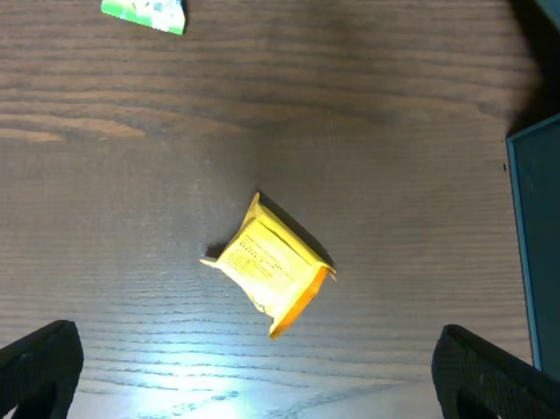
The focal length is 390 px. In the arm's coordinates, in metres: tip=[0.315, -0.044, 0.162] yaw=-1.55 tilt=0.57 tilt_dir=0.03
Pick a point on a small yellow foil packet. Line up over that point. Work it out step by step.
Small yellow foil packet: at (268, 261)
Where the gripper would land: (254, 287)
Error right in the image ≈ 0.008 m
Error up in the image ≈ 0.016 m
Image right, in the arm's axes = (cos(yaw), sin(yaw)) = (cos(-1.55), sin(-1.55)) = (0.021, -1.000)
Image up, in the arm's axes = (-sin(yaw), cos(yaw)) = (1.000, 0.021)
Move = error right · image right + error up · image up = 0.008 · (0.021, -1.000) + 0.016 · (1.000, 0.021) = (0.016, -0.008) m
Target = tip + move = (0.315, -0.044) + (0.016, -0.008) = (0.331, -0.052) m
Length of the move = √(0.016² + (-0.008)²) = 0.018 m
Lined up to begin with (within 0.02 m)? 0.018 < 0.02, so yes
